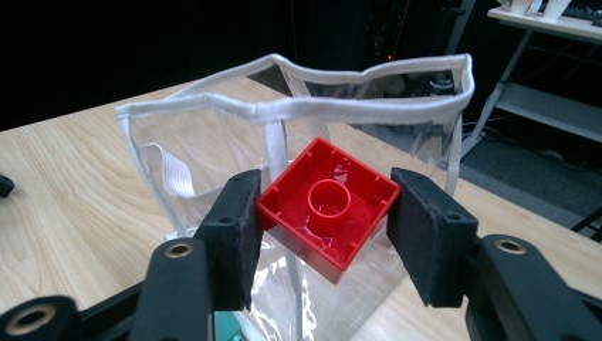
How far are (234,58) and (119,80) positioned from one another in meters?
0.598

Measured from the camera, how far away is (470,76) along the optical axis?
0.228 m

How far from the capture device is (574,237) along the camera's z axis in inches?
15.14

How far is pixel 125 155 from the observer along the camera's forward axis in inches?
17.07

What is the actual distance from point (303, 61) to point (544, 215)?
54.48 inches

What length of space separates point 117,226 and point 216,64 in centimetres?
140.9

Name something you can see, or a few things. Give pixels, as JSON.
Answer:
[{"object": "red brick", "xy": [327, 206]}]

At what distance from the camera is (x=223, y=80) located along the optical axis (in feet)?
1.046

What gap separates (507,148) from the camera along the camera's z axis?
182.5cm

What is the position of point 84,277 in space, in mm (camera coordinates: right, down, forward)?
(-201, 100, 285)

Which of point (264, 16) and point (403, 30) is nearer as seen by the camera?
point (264, 16)

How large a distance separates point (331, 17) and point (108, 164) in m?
1.383

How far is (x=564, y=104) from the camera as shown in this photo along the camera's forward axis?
1.524m

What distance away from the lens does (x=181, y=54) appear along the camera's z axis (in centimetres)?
141.4

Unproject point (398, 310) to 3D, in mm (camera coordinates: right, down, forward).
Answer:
(92, 131, 289)

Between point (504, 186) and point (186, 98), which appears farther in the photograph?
point (504, 186)

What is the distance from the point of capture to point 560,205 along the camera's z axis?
1.449m

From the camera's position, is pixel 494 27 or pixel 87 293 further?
pixel 494 27
